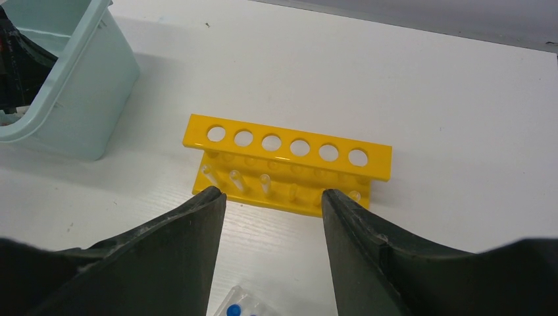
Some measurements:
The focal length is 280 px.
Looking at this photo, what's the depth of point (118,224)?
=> 0.374 metres
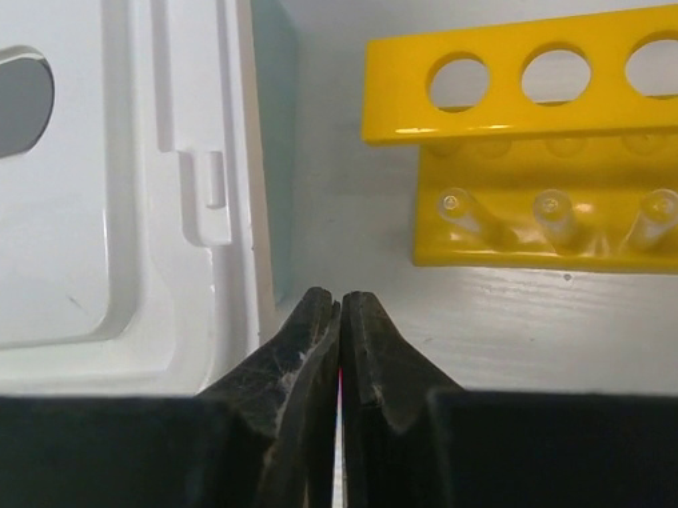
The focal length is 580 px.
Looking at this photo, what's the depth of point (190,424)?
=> 0.038 metres
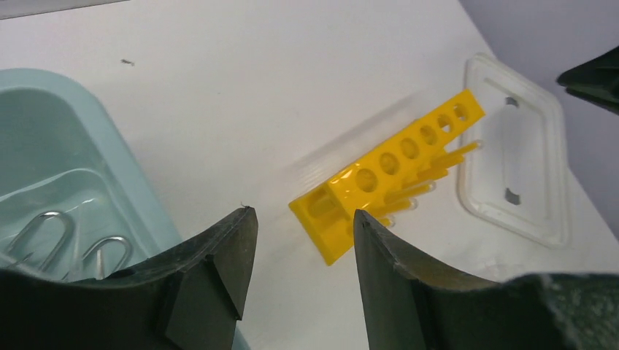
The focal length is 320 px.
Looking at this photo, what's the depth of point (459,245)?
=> 0.414 metres
